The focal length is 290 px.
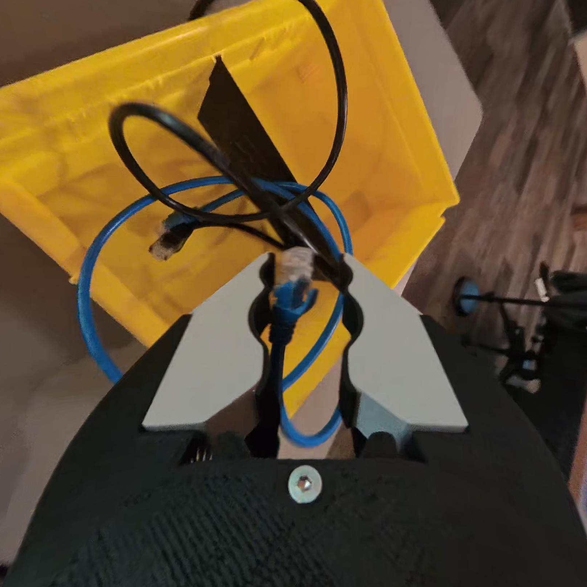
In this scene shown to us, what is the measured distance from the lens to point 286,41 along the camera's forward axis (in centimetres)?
22.9

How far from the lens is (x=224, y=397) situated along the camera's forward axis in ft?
0.232

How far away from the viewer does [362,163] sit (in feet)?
1.055

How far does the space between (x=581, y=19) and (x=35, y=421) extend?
4.422 meters

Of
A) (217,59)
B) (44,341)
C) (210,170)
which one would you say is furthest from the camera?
(210,170)

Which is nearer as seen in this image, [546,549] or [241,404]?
[546,549]

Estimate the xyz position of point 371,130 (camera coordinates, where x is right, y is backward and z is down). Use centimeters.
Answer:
(8.3, -28.9, -17.0)

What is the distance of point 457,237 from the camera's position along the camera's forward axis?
1.659m

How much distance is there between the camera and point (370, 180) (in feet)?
1.082

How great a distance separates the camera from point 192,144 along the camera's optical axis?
0.407 ft

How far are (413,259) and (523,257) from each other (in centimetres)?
250.1

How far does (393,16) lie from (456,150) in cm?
21.2

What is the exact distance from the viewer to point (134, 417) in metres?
0.068

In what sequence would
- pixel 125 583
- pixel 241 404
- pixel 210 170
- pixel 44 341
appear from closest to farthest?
pixel 125 583
pixel 241 404
pixel 44 341
pixel 210 170

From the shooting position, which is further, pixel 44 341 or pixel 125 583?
pixel 44 341

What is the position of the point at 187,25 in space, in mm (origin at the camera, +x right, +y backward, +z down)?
(-55, -152, -143)

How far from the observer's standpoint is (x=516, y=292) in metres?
2.078

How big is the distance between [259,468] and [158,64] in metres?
0.200

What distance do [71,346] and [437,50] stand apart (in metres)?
0.594

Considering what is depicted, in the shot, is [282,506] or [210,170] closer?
[282,506]

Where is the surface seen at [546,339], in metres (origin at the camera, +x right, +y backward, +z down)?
(1.380, -1.519, 0.243)

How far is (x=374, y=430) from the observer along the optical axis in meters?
0.070

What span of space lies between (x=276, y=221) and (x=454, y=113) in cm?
44.0
